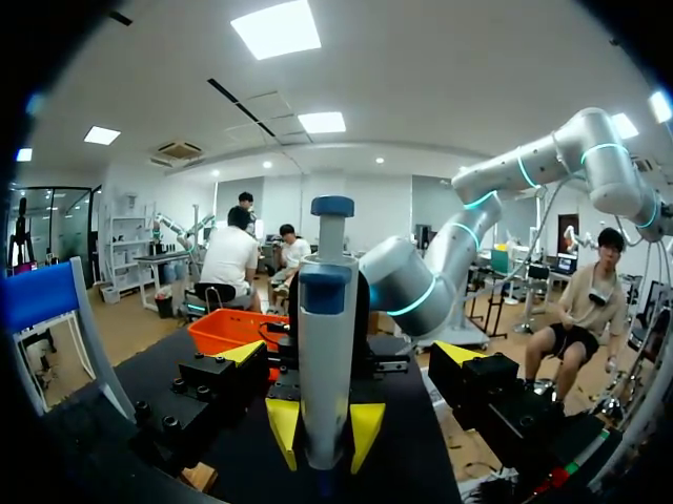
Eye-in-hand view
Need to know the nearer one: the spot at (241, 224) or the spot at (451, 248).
Comparing how far the spot at (241, 224) and the spot at (451, 248) are from the camera, the nearer is the spot at (451, 248).

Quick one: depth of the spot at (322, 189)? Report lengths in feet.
The estimated depth of the spot at (322, 189) from the camera is 16.9 feet.

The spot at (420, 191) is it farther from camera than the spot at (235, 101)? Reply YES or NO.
YES

